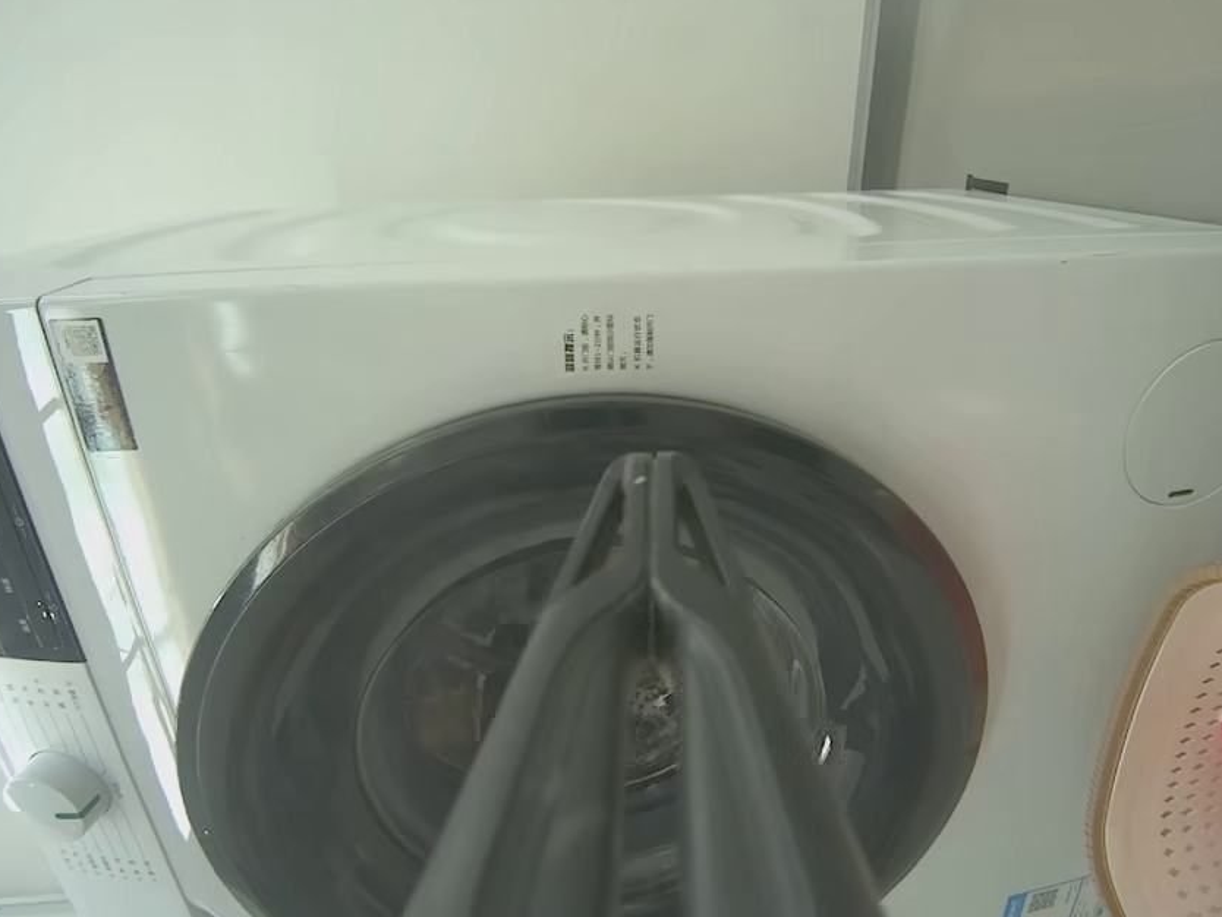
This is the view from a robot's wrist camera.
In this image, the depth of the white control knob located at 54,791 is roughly 44.4 cm.
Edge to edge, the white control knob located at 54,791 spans 5.4 cm.
